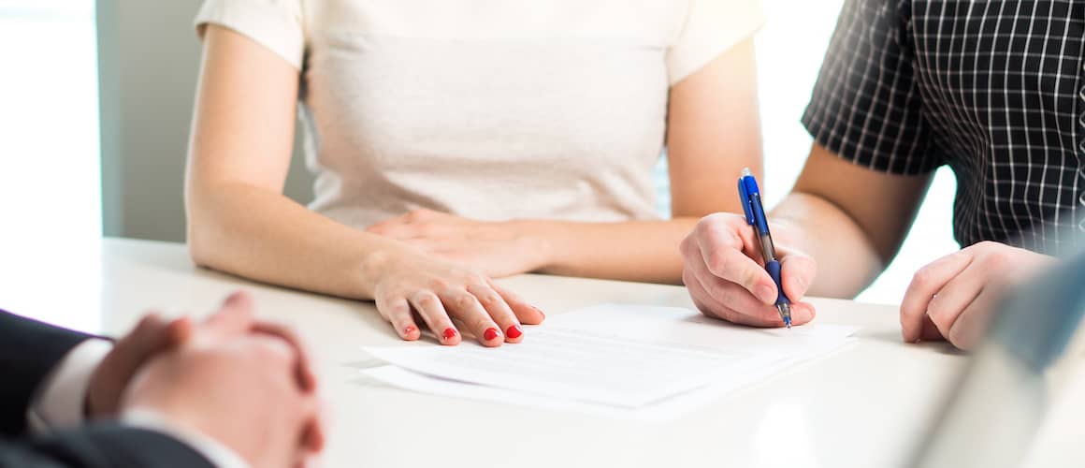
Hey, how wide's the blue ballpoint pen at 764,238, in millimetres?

10 millimetres

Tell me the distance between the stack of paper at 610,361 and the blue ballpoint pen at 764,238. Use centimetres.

22.6 centimetres

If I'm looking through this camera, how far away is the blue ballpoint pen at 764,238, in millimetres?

1249 millimetres

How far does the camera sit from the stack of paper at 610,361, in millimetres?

1090 millimetres

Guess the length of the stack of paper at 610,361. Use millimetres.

353 millimetres

